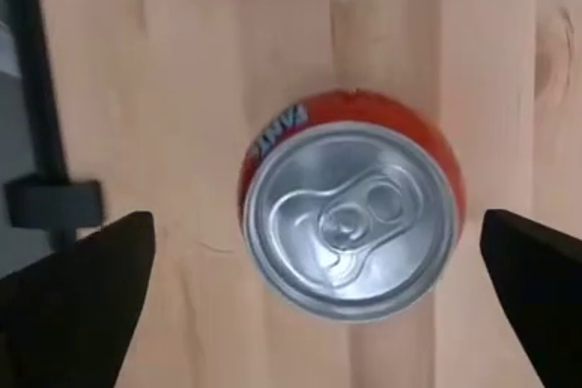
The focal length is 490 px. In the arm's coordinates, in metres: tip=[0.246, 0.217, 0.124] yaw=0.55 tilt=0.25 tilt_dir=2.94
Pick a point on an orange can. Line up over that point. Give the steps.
Orange can: at (349, 220)
Spot straight below the gripper: (329, 211)
Offset right in the image ≈ 0.006 m
Offset up in the image ≈ -0.002 m
Image right, in the arm's axes = (cos(yaw), sin(yaw)) = (cos(0.55), sin(0.55)) = (0.853, 0.523)
Image up, in the arm's axes = (-sin(yaw), cos(yaw)) = (-0.523, 0.853)
Move = offset right × image right + offset up × image up = 0.006 × (0.853, 0.523) + (-0.002) × (-0.523, 0.853) = (0.006, 0.001) m
Goal = tip + move = (0.246, 0.217) + (0.006, 0.001) = (0.252, 0.218) m
Distance to move = √(0.006² + 0.001²) = 0.006 m
Already lined up (within 0.02 m)? 0.006 < 0.02, so yes
